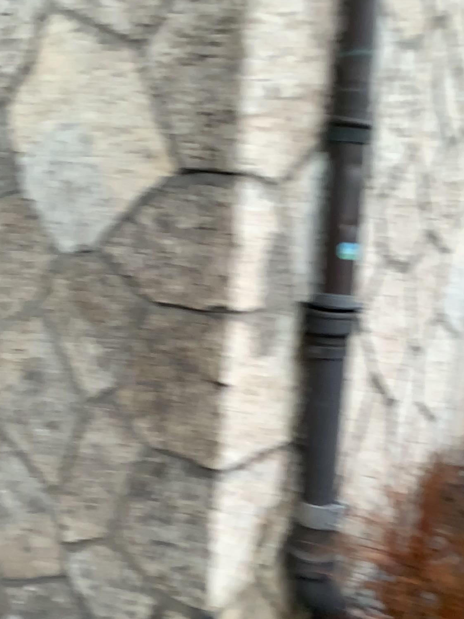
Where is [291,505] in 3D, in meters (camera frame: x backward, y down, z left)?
(-1.79, 0.54, -0.16)

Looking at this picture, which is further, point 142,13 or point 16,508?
point 16,508

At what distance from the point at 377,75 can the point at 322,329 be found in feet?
2.14

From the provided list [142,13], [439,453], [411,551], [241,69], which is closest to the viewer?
[241,69]

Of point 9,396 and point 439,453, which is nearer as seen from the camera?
point 9,396

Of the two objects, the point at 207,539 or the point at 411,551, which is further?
the point at 411,551

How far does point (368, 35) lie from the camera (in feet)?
5.13

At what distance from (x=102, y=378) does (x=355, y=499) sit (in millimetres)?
785

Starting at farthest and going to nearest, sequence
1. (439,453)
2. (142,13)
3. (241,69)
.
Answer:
(439,453)
(142,13)
(241,69)

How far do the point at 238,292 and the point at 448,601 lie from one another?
1.04 meters

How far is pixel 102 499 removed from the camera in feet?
6.07

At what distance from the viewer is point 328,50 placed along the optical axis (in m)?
1.54

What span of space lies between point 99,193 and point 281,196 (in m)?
0.52

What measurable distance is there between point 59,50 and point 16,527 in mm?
1459

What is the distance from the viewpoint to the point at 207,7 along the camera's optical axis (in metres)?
1.45

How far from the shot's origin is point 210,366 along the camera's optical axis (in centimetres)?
156

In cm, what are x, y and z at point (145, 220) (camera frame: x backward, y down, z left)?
(-163, -22, 21)

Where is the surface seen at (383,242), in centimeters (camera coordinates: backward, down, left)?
(-194, -20, -45)

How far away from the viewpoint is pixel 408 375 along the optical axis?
2.34 metres

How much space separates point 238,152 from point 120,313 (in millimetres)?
543

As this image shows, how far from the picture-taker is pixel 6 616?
2194 mm

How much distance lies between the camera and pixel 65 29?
1.74 m

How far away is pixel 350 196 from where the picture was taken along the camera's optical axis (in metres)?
1.63
